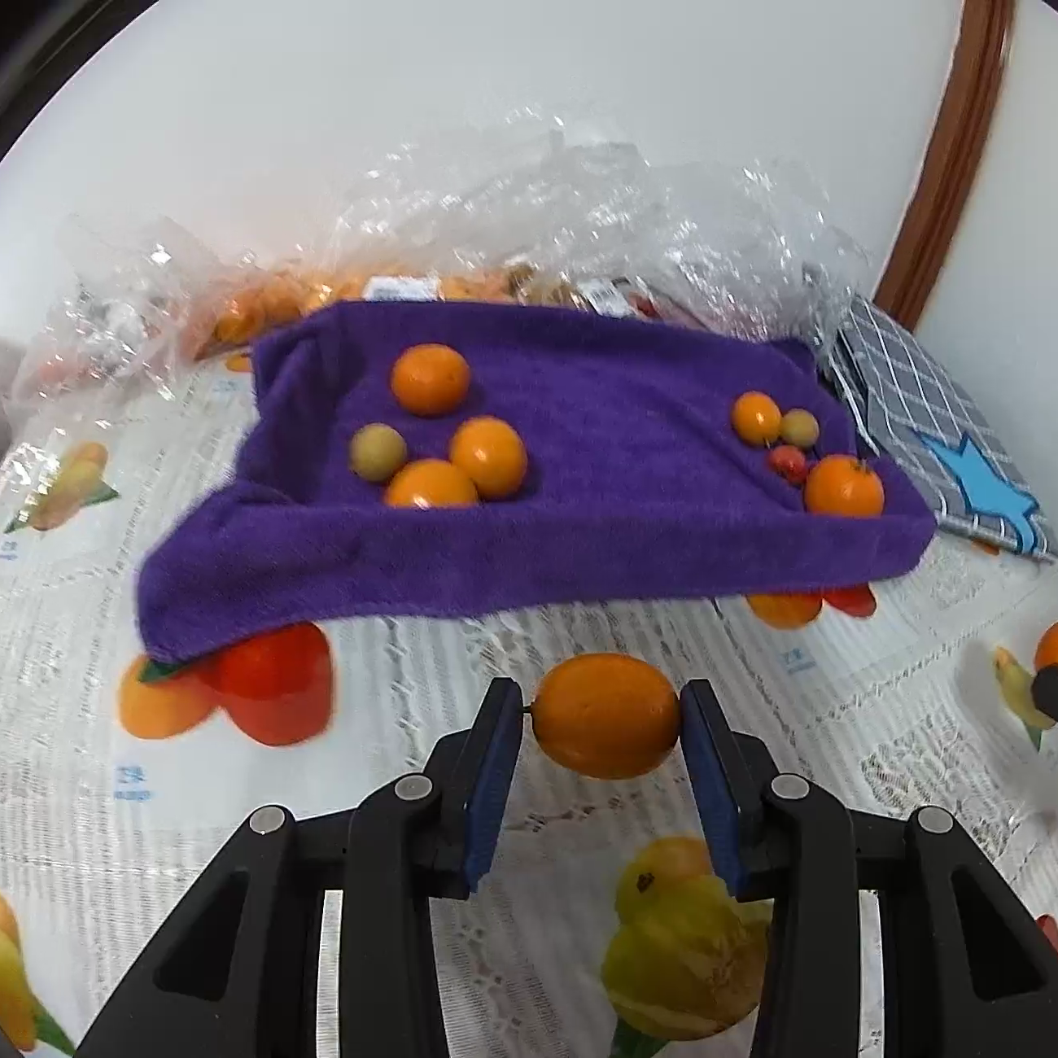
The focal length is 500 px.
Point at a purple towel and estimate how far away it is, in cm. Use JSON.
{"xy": [547, 373], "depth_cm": 30.0}
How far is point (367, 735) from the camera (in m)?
0.132
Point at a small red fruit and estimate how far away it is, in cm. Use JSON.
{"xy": [786, 461], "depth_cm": 26.0}
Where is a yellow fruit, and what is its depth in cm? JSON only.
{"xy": [682, 971], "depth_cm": 10.2}
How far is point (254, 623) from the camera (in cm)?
13.8
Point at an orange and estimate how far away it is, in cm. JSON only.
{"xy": [605, 714], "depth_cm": 10.9}
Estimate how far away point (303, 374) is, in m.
0.199
